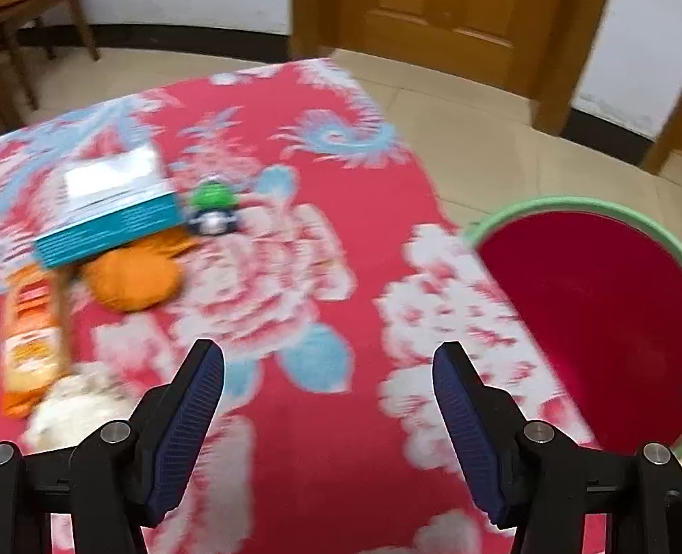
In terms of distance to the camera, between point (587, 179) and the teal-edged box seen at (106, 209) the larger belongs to point (587, 179).
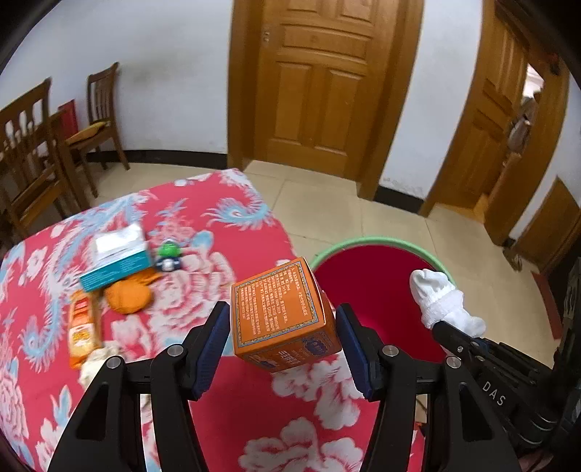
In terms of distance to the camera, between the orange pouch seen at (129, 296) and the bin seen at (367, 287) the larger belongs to the bin.
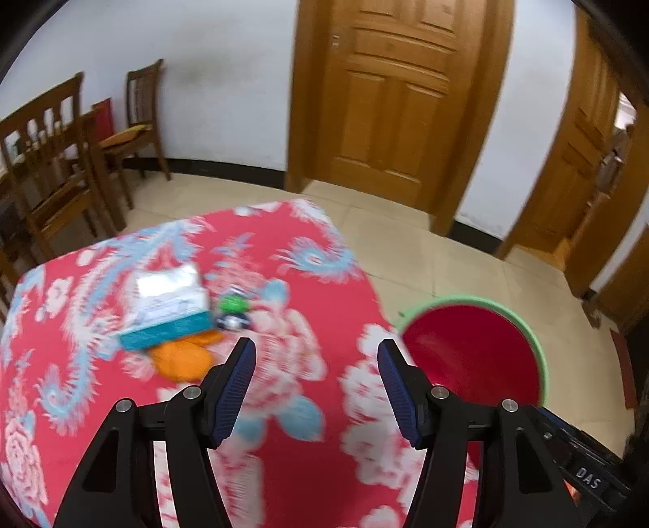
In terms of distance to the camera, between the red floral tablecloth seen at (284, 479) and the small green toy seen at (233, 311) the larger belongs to the small green toy.
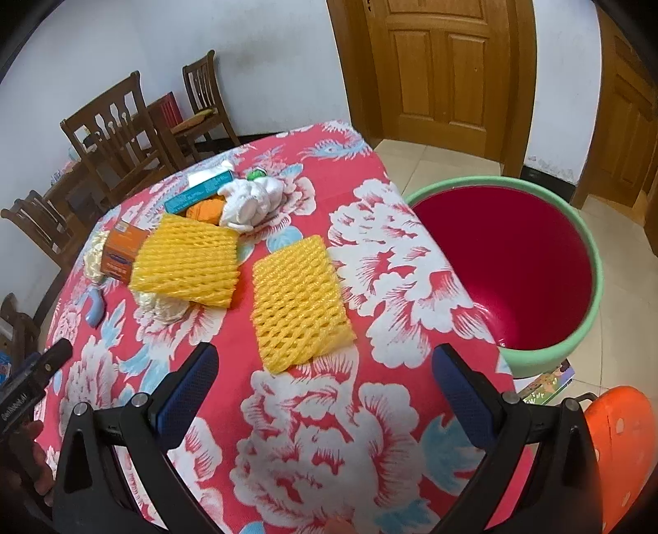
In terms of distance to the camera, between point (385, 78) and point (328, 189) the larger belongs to point (385, 78).
